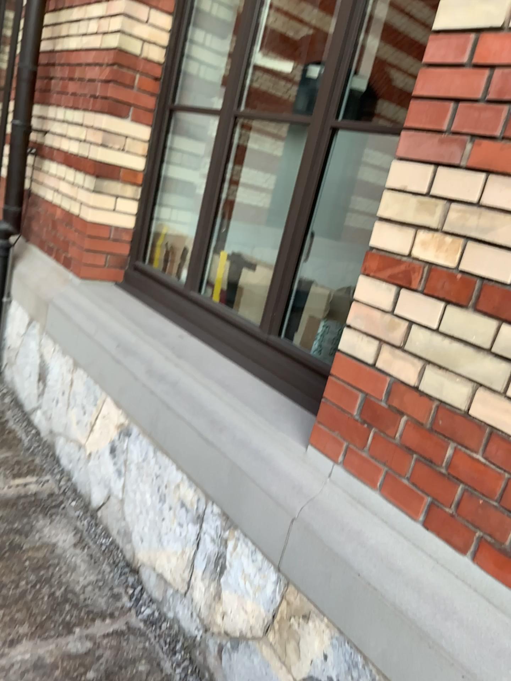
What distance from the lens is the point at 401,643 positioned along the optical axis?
121 cm

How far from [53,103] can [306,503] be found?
8.43 ft

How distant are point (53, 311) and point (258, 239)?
3.59 feet

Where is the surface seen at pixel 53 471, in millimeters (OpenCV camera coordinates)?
(-942, 645, 2658)

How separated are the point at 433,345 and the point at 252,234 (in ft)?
5.92

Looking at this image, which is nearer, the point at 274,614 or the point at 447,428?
the point at 447,428

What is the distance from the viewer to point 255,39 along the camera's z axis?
2.42 metres

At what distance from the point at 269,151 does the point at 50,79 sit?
48.9 inches

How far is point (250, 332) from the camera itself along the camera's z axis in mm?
2176

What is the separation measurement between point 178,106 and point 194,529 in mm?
1922

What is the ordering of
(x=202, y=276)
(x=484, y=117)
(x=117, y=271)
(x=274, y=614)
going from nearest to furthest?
(x=484, y=117), (x=274, y=614), (x=202, y=276), (x=117, y=271)

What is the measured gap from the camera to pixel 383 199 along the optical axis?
1.40 m

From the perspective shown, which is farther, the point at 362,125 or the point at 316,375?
the point at 316,375

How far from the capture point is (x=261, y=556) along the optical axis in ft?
5.18

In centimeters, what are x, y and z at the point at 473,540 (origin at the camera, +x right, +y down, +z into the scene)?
(46, 44, 120)

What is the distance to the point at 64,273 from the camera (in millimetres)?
3018

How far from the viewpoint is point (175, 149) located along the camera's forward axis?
2.91 m

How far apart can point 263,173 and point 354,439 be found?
185cm

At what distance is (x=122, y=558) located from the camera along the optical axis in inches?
85.7

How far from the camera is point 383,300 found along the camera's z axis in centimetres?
140

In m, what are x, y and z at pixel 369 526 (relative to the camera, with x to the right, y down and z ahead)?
(0.28, 0.47, 1.37)

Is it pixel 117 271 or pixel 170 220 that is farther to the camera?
pixel 170 220

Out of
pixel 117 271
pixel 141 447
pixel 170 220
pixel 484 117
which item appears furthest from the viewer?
pixel 170 220
